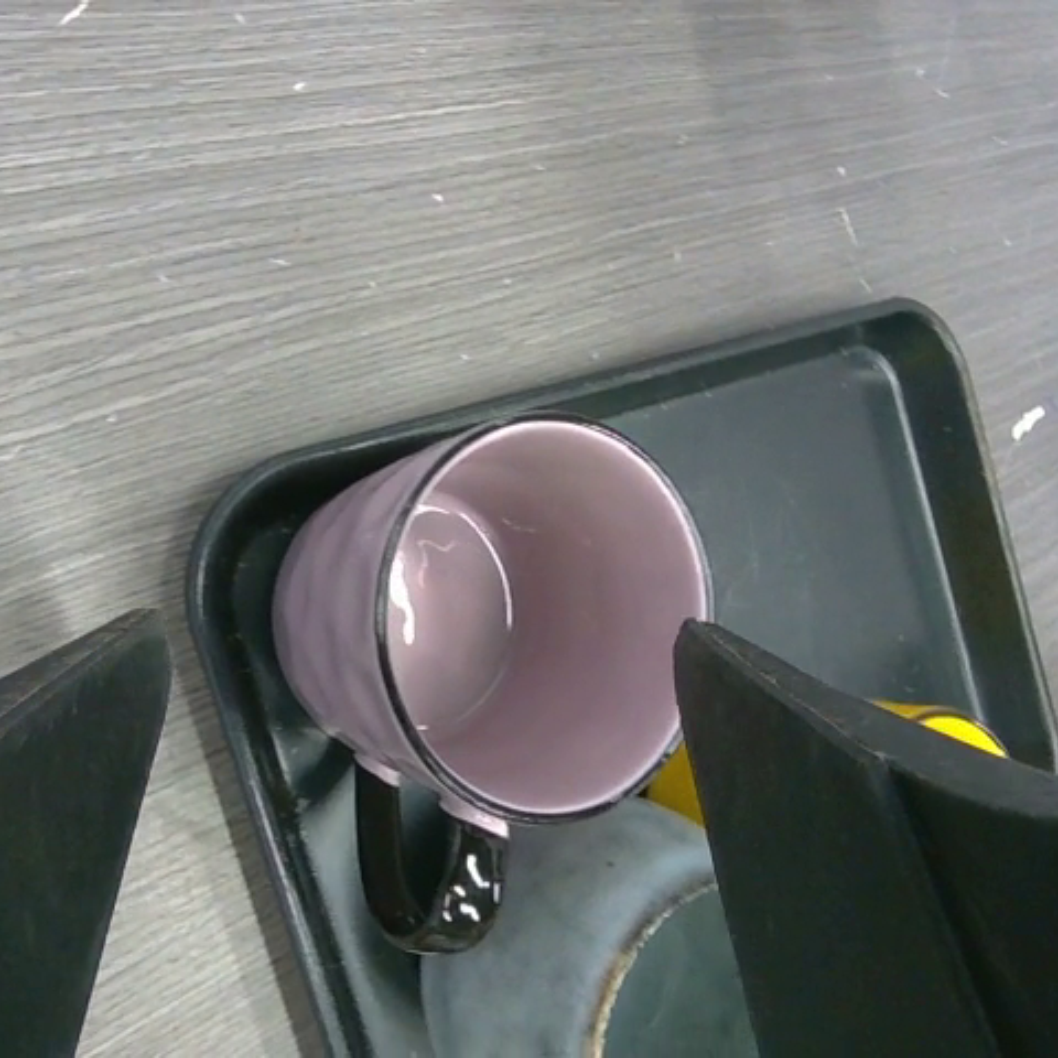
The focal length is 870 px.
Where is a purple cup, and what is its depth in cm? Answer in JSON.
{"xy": [483, 605], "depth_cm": 26.8}
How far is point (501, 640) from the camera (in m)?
0.27
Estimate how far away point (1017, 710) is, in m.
0.38
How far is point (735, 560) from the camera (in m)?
0.33
